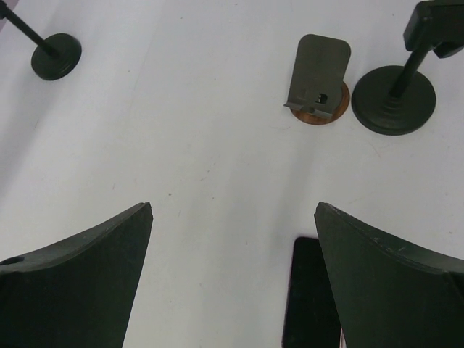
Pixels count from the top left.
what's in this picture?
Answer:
A gripper's two dark fingers reach over a pale surface holding a couple of black round-base stands, a dark upright item on a brown round base, and a flat black rectangular object.
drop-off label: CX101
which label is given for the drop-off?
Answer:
CX101
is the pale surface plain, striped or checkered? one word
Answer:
plain
After going 18 cm forward, am I still short of the empty black round-base stand at (394, 98)? Reply YES or NO.
Answer:
YES.
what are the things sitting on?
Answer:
a plain whitish tabletop
